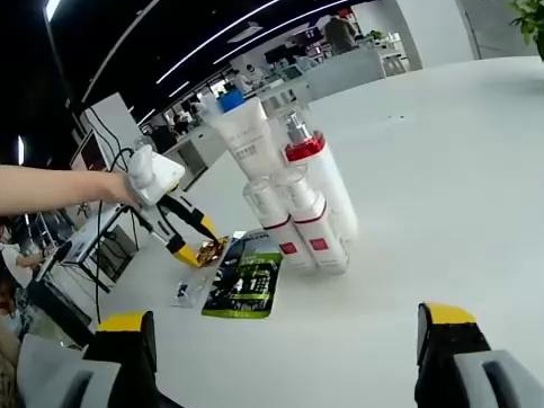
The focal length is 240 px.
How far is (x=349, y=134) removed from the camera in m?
0.513

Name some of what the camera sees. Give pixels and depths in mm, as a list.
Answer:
- pouch [246, 284]: 286 mm
- gold sachet [210, 245]: 404 mm
- tabletop [469, 195]: 210 mm
- bottles [304, 202]: 195 mm

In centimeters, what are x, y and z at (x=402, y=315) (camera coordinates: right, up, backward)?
(10.9, -9.4, -16.2)

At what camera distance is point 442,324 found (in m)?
0.062

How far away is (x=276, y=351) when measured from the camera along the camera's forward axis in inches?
7.66

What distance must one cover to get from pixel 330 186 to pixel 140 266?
50.3 centimetres

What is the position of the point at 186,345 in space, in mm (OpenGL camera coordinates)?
(-111, -177, -247)

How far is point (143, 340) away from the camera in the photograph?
7.0 centimetres

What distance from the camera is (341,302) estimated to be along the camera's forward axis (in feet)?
0.673

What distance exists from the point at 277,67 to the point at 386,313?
509.9cm

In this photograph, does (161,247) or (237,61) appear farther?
(237,61)

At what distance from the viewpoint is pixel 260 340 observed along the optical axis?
0.212 m

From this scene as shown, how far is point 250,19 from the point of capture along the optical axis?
12.326 ft

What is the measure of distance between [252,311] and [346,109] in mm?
666

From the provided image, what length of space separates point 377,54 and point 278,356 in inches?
47.94

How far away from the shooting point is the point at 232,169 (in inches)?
29.00

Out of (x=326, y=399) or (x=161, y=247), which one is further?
(x=161, y=247)

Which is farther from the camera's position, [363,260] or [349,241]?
[349,241]
